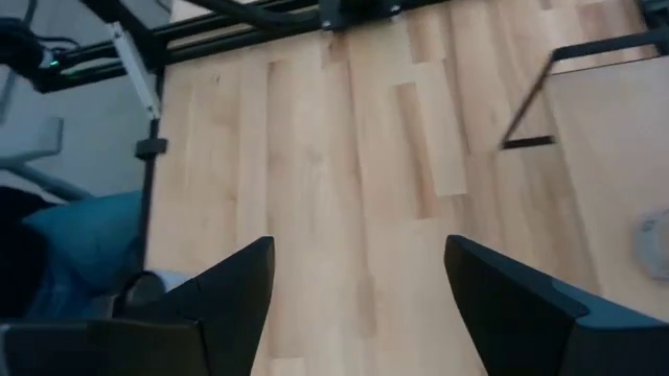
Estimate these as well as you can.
How far away from the viewer does the point at [195, 67] sit (mm)? Number only.
Answer:
599
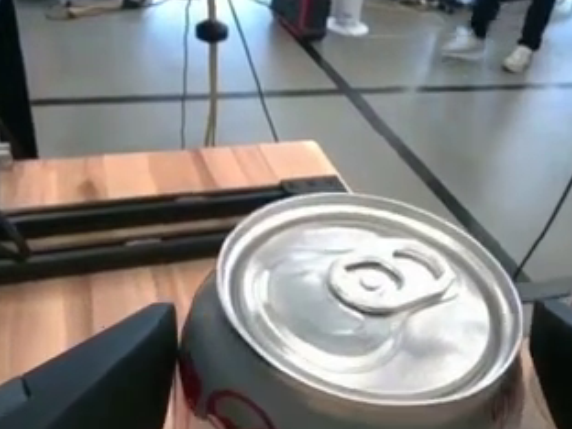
How far away from the viewer does the point at [283, 114] sit (mm)? Number only.
Answer:
2664
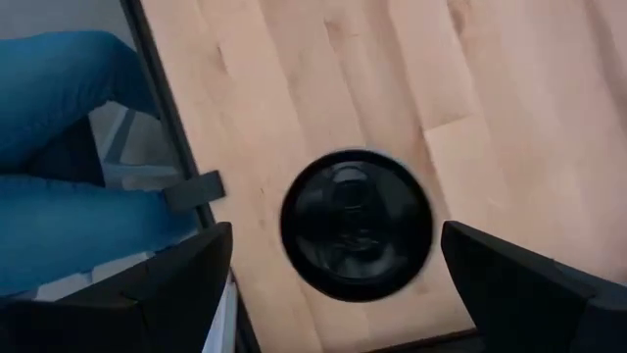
How far away from the viewer does the point at [274, 204] sit (mm)? Number only.
Answer:
278
